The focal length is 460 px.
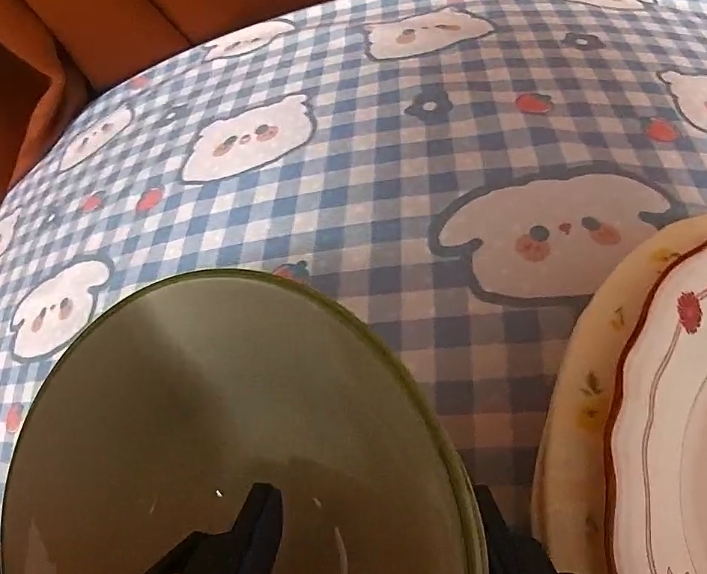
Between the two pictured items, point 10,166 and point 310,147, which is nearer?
point 310,147

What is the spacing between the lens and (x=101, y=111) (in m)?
0.445

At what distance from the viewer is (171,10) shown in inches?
15.51

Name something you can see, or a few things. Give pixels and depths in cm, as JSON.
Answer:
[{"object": "cream plate", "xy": [583, 391], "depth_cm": 11.8}]

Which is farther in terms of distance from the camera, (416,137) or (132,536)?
(416,137)

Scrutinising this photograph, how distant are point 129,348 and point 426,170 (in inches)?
6.89

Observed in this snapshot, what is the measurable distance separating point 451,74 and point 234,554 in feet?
0.973

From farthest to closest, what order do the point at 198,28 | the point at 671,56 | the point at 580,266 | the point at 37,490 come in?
the point at 198,28, the point at 671,56, the point at 580,266, the point at 37,490

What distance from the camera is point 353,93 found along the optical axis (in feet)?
0.972

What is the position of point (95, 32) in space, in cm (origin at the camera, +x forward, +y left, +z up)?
(38.4, 27.0, 28.9)

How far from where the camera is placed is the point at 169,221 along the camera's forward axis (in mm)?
282

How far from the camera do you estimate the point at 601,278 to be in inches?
7.02

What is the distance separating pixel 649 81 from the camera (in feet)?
0.785

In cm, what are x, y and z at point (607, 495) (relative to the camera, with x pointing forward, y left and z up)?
(9.4, -6.4, -4.9)

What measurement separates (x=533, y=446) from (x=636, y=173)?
0.152 meters

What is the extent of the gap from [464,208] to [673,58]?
0.228m

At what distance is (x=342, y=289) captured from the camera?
0.695ft

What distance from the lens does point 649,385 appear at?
4.18 inches
